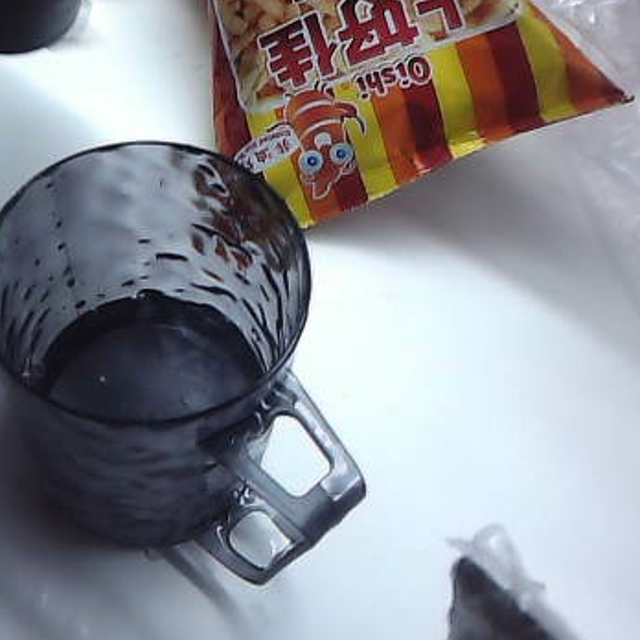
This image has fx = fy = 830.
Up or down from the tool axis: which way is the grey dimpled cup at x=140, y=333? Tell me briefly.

Move down.

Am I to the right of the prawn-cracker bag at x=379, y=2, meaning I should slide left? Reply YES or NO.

NO.

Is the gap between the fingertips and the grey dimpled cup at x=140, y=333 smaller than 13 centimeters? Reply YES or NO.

NO.

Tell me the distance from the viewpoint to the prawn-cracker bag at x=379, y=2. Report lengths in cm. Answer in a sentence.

The distance between the lens and the prawn-cracker bag at x=379, y=2 is 30.0 centimeters.

